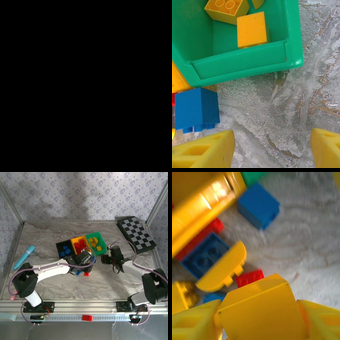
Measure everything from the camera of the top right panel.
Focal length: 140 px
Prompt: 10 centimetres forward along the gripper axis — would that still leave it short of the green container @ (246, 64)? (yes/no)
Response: No.

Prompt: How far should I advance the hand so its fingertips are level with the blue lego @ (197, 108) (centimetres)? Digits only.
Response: 4.5

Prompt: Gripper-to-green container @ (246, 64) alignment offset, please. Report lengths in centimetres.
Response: 2.5 to the left, 3.2 up

